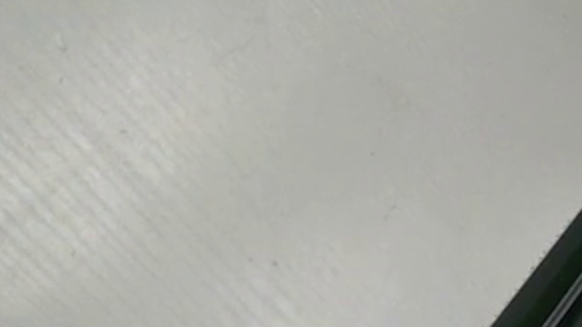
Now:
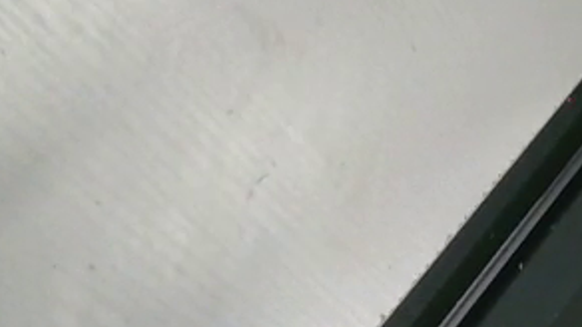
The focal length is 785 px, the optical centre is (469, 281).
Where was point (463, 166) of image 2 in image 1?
[541, 210]
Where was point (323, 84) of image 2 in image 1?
[438, 138]
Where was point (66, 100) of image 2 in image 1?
[265, 136]
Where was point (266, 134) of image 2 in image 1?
[397, 172]
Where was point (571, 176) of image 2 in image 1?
out of view
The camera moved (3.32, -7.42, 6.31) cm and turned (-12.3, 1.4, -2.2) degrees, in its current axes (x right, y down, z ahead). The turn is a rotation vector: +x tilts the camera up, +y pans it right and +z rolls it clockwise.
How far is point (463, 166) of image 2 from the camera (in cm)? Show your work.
Same point in image 1: (541, 210)
Lens distortion: small
With the camera's turn undone = (541, 210) rotated by (12.3, -1.4, 2.2) degrees = (530, 37)
Shift in y = 37 − 166 = -129 px
Pixels from centre = 37 − 281 = -244 px
Depth = (focal length × move down − pixels from centre × move ahead) / shift = (785 × (-7.42) − (-244) × 6.31) / (-129) = (-5824.7 − (-1539.64)) / (-129) = -4285.06 / (-129) = 33.2 cm
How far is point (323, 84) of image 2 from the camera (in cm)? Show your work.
Same point in image 1: (438, 138)
Lens distortion: small
With the camera's turn undone = (438, 138) rotated by (12.3, -1.4, 2.2) degrees = (425, -48)
Shift in y = -48 − 84 = -132 px
Pixels from centre = -48 − 281 = -329 px
Depth = (focal length × move down − pixels from centre × move ahead) / shift = (785 × (-7.42) − (-329) × 6.31) / (-132) = (-5824.7 − (-2075.99)) / (-132) = -3748.71 / (-132) = 28.4 cm
